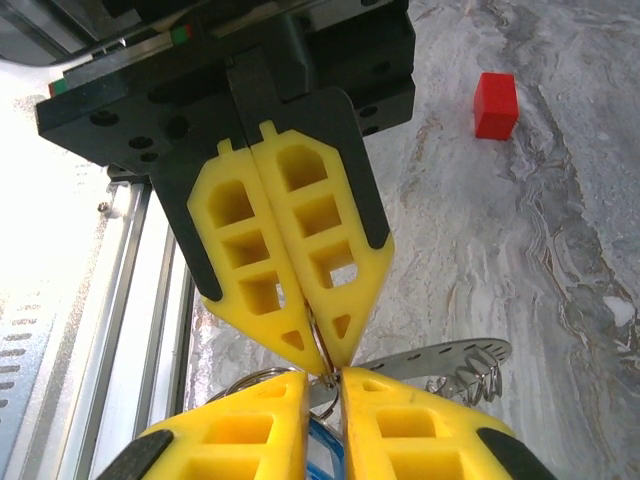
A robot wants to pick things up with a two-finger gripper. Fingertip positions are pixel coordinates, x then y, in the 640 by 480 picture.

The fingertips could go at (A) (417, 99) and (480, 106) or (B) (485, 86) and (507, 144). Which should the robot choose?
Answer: B

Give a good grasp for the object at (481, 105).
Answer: [[458, 106], [523, 111]]

